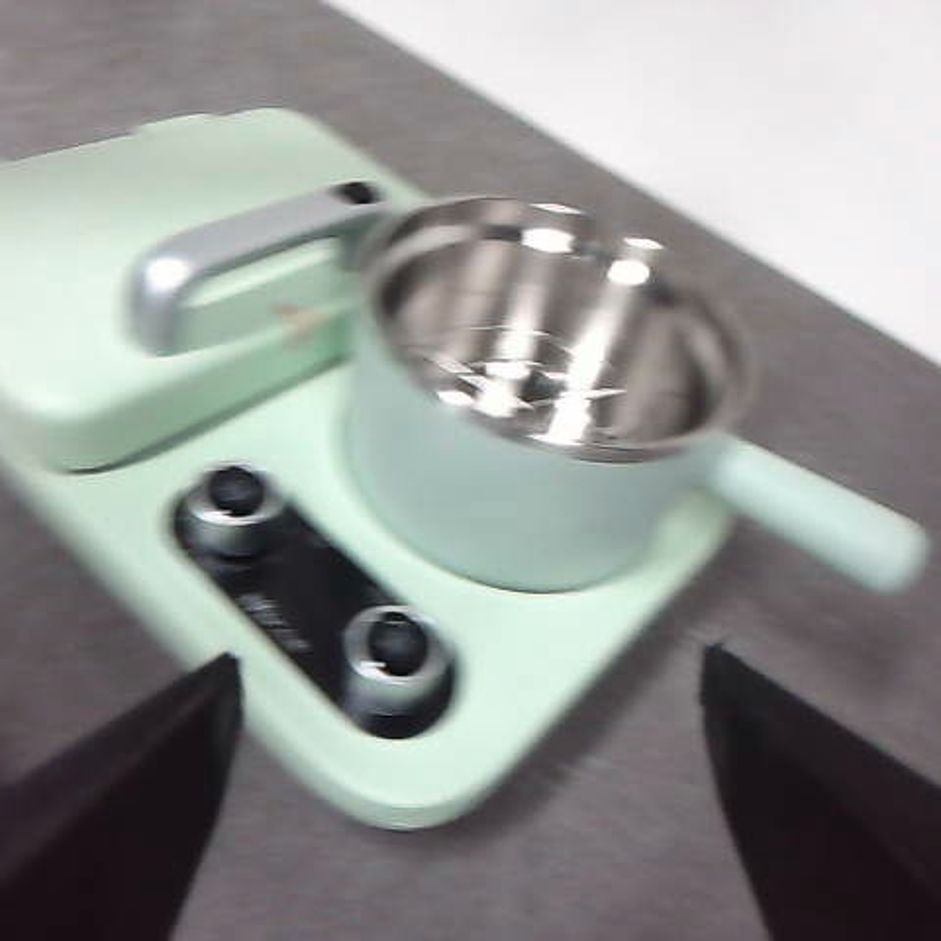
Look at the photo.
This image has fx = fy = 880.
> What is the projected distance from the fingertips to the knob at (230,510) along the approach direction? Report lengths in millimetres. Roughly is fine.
Measured along the approach axis, the fingertips are short of the knob at (230,510) by 194mm.
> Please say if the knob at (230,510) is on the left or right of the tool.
With the gripper as reference, the knob at (230,510) sits to the left.
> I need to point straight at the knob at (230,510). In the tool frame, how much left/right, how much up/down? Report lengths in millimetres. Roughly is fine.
The alignment correction needed for the knob at (230,510) in the gripper frame is 89mm left and 61mm down.
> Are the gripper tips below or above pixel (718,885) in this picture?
In the picture, the gripper tips are above pixel (718,885).
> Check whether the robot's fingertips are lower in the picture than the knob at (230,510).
Yes.
